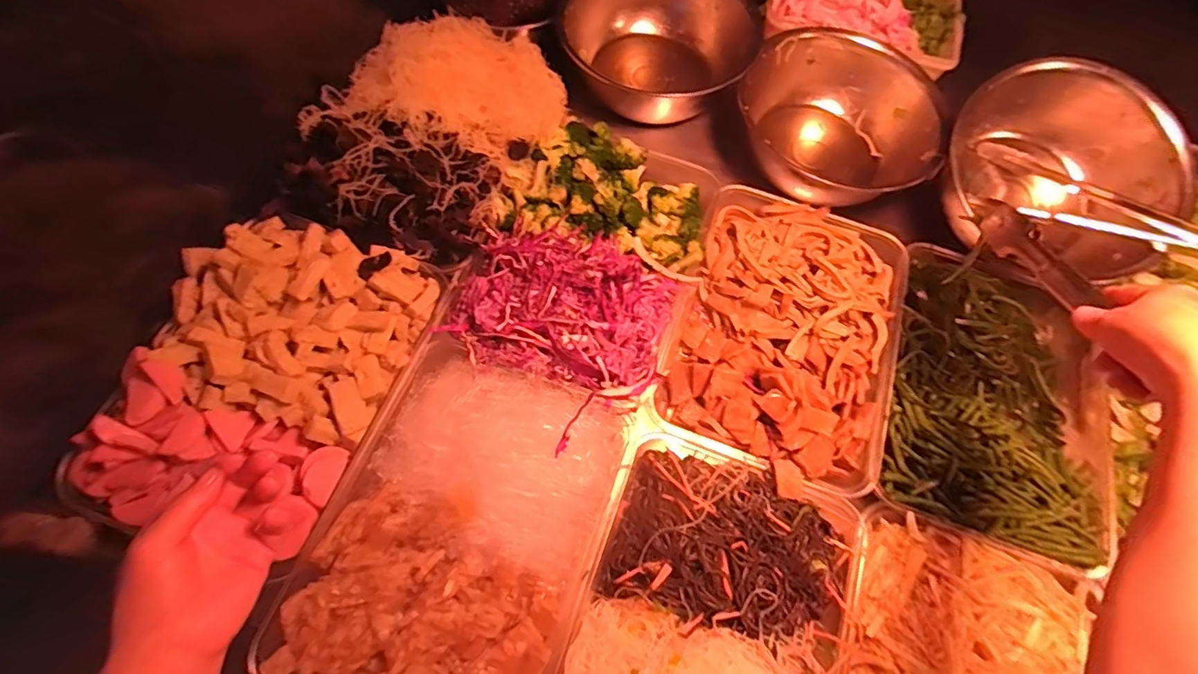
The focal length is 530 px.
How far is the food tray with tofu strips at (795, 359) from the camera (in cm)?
64.7
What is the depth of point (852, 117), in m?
0.708
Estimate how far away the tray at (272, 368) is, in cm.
52.9
